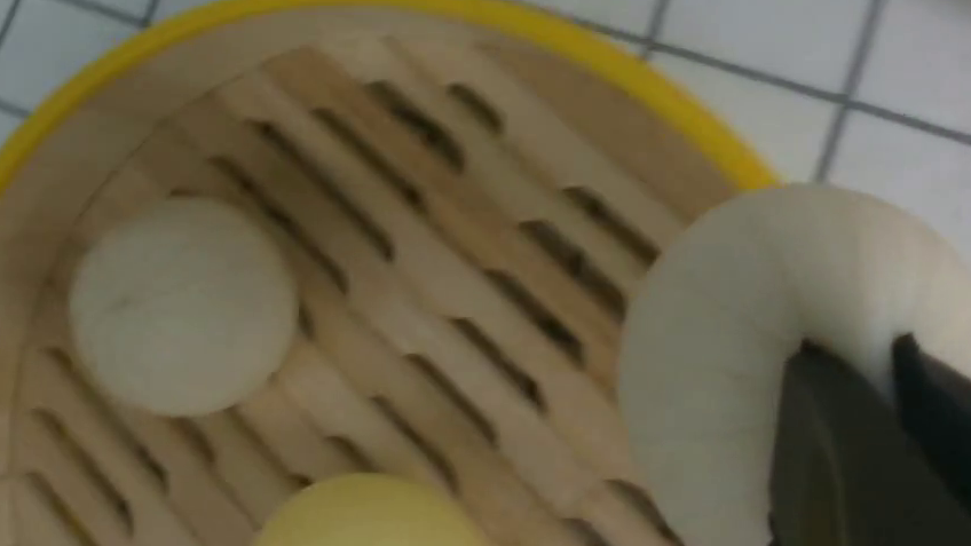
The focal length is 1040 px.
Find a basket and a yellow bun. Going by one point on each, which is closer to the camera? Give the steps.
Basket: pixel (470, 165), depth: about 24.2 cm
Yellow bun: pixel (368, 523), depth: about 21.2 cm
Comparison: 21.2 < 24.2
Answer: yellow bun
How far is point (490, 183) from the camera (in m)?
0.239
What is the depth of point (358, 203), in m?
0.249
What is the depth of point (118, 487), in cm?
26.0
